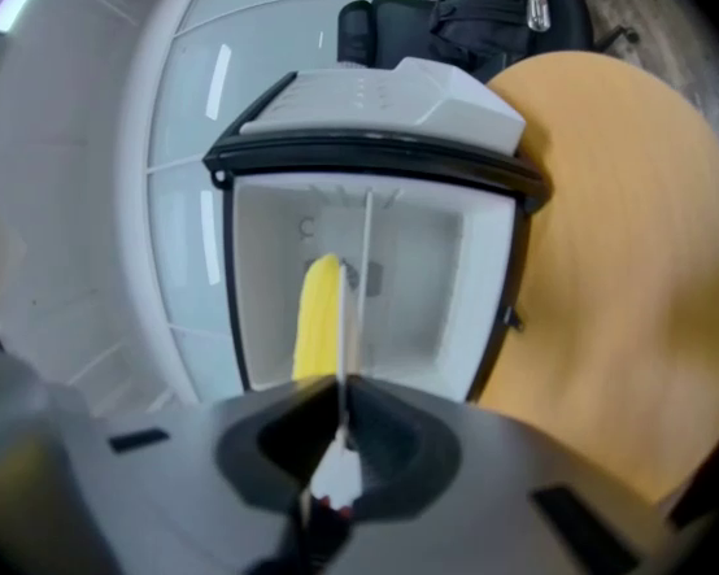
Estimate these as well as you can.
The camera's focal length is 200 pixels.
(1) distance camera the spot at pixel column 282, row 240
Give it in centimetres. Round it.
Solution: 40 cm
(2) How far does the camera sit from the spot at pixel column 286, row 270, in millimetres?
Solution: 446 mm
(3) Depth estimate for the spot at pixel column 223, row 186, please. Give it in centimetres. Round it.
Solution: 22 cm
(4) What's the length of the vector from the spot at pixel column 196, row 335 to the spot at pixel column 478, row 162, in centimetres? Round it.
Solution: 159 cm
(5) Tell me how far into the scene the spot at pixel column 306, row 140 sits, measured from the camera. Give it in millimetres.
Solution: 177 mm
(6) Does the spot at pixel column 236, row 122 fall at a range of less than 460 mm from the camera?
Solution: yes
